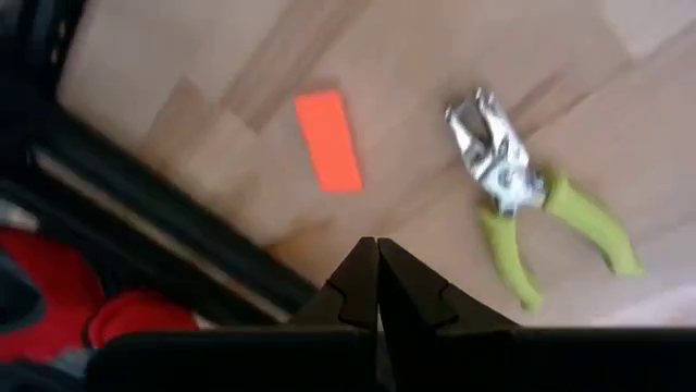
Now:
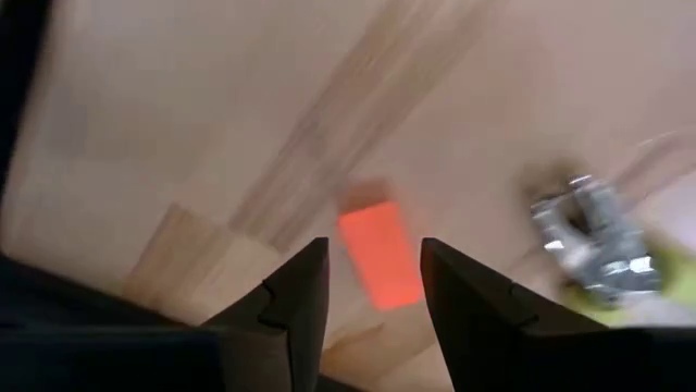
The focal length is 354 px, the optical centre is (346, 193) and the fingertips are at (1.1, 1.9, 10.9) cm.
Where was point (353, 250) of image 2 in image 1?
[308, 135]
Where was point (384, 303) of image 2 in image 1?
[330, 186]
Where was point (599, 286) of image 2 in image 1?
[502, 200]
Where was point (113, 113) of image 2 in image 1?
out of view
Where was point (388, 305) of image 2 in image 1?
[333, 189]
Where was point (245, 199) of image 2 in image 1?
[234, 78]
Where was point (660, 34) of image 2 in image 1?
out of view
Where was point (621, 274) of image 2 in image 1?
[517, 189]
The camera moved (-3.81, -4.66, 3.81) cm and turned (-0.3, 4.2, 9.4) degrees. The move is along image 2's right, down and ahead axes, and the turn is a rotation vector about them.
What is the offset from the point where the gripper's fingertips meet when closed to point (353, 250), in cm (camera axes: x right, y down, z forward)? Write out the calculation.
Same point in image 1: (308, 135)
Lens distortion: small
Corrected for the turn = (308, 135) rotated by (0.3, -4.2, -9.4) degrees = (272, 142)
Shift in y = 142 - 250 = -108 px
Pixels from centre = 142 - 193 = -51 px
Depth = (focal length * move down - pixels from centre * move ahead) / shift = (354 * (-4.66) - (-51) * 3.81) / (-108) = (-1649.64 - (-194.31)) / (-108) = -1455.33 / (-108) = 13.5 cm
Right of the camera = (x - centre x) * depth / focal length = (353 - 346) * 13.5 / 354 = 0.3 cm
Down from the camera = (y - centre y) * depth / focal length = (250 - 193) * 13.5 / 354 = 2.2 cm
From the fingertips = (right, down, depth) - fingertips = (0.3, 2.2, 13.5) - (1.1, 1.9, 10.9) = (-0.8, 0.3, 2.6) cm
If I closed now, would that point be between the fingertips? no
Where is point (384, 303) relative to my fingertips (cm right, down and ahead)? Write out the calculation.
Same point in image 1: (330, 186)
Lens distortion: small
Corrected for the turn = (330, 186) rotated by (0.3, -4.2, -9.4) degrees = (303, 189)
Shift in y = 189 - 303 = -114 px
Pixels from centre = 189 - 193 = -4 px
Depth = (focal length * move down - pixels from centre * move ahead) / shift = (354 * (-4.66) - (-4) * 3.81) / (-114) = (-1649.64 - (-15.24)) / (-114) = -1634.4 / (-114) = 14.3 cm
Right of the camera = (x - centre x) * depth / focal length = (384 - 346) * 14.3 / 354 = 1.5 cm
Down from the camera = (y - centre y) * depth / focal length = (303 - 193) * 14.3 / 354 = 4.4 cm
From the fingertips = (right, down, depth) - fingertips = (1.5, 4.4, 14.3) - (1.1, 1.9, 10.9) = (0.4, 2.5, 3.4) cm
If I closed now, would that point be between the fingertips? no
